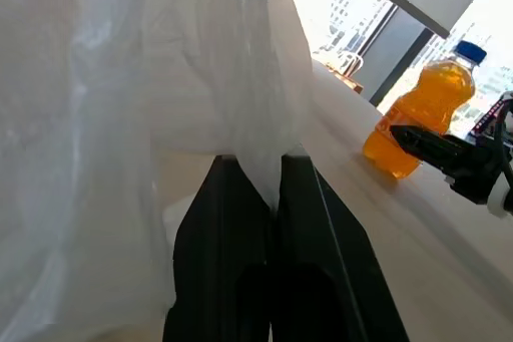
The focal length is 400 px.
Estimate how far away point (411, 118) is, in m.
0.408
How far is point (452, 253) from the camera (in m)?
0.310
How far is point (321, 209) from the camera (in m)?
0.066
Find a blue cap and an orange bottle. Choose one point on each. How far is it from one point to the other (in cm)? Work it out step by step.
Blue cap: pixel (473, 52), depth ≈ 38.8 cm
Orange bottle: pixel (445, 85), depth ≈ 39.1 cm
Difference across the image ≈ 4.2 cm
Depth difference = 39.1 − 38.8 = 0.3 cm
Total distance = √(difference across the image² + depth difference²) = √(4.2² + 0.3²) = 4.2 cm
